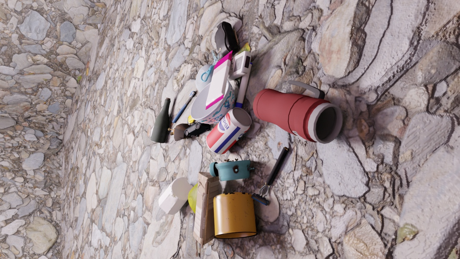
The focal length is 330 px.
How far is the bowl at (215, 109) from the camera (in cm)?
92.7
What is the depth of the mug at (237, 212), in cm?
79.2
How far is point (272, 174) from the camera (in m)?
0.75
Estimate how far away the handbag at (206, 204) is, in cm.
81.9
